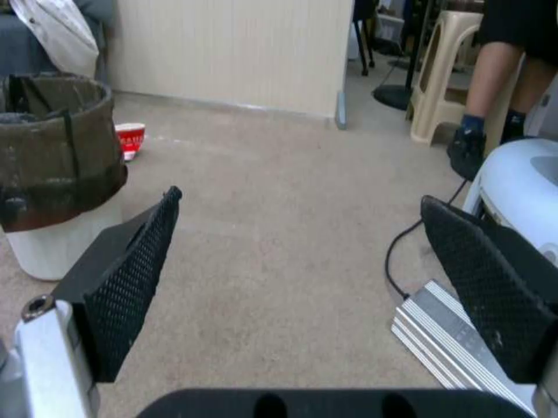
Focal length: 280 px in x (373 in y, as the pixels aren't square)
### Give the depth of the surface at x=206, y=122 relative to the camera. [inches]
approx. 49.4 in

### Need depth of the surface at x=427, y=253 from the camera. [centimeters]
approx. 68.0 cm

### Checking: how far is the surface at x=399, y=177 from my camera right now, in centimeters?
approx. 98.7 cm

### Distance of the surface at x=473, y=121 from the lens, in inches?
approx. 41.9 in

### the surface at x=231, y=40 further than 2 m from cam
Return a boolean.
false

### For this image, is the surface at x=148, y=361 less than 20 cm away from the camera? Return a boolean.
false

